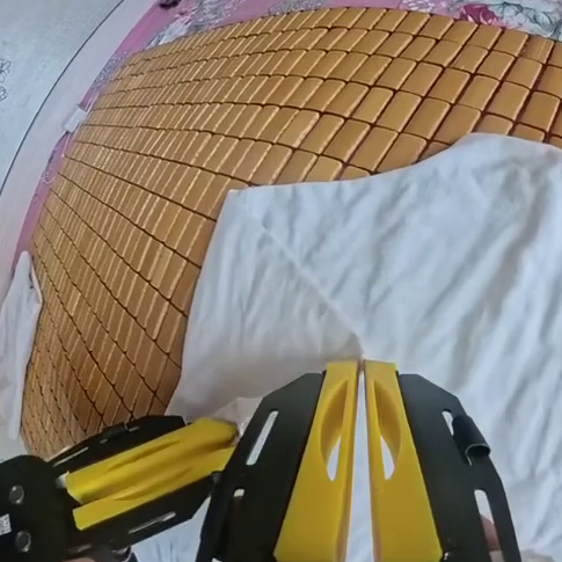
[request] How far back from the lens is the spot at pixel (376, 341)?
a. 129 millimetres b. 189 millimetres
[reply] b
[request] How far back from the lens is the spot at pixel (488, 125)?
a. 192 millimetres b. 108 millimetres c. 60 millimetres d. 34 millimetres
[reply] a
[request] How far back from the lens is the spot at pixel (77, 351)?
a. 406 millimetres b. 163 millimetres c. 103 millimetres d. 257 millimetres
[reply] a
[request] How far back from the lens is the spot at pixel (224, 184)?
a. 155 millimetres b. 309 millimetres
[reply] b
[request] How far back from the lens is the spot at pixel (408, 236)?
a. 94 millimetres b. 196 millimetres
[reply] b
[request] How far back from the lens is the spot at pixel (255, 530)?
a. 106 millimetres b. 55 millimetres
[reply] b
